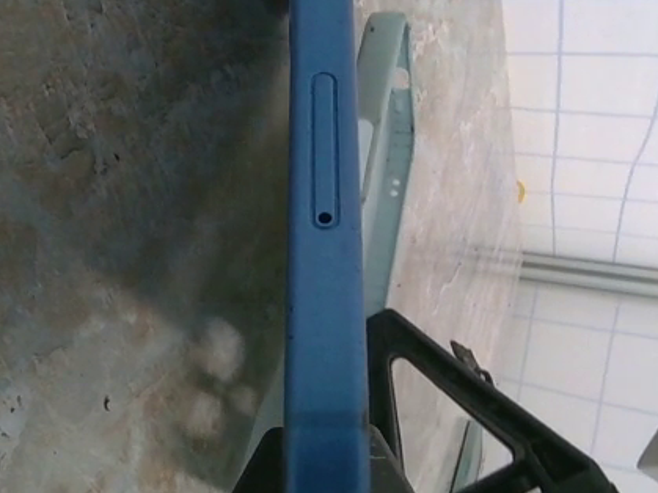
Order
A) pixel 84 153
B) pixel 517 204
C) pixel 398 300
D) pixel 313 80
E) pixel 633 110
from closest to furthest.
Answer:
1. pixel 313 80
2. pixel 84 153
3. pixel 398 300
4. pixel 633 110
5. pixel 517 204

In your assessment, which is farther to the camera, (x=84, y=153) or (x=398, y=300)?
(x=398, y=300)

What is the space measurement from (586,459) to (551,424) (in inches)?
25.31

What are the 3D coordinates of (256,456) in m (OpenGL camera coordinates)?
(-0.010, -0.028, -0.081)

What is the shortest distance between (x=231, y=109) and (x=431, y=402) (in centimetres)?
29.3

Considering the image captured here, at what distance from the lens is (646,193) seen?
0.63 m

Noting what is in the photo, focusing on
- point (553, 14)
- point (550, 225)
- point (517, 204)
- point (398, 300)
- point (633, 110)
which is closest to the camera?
point (398, 300)

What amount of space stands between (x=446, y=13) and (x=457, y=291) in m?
0.19

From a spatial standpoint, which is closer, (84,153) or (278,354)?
(84,153)

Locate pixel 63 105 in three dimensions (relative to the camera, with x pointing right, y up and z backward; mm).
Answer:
(-43, 23, -99)

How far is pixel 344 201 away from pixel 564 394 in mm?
766

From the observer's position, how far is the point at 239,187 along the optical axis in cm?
15.1

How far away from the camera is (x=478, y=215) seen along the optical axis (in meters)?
0.46

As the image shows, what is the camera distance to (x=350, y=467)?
0.221ft

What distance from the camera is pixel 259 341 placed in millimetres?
171

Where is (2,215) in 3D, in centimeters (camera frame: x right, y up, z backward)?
(-4.9, 0.5, -9.1)

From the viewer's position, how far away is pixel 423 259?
0.32 m

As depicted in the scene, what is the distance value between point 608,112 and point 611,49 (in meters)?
0.08

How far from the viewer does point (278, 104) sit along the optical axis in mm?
163

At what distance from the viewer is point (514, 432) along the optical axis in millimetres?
173

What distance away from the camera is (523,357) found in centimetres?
79.6

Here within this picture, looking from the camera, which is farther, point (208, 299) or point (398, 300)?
point (398, 300)

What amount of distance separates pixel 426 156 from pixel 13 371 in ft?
0.78
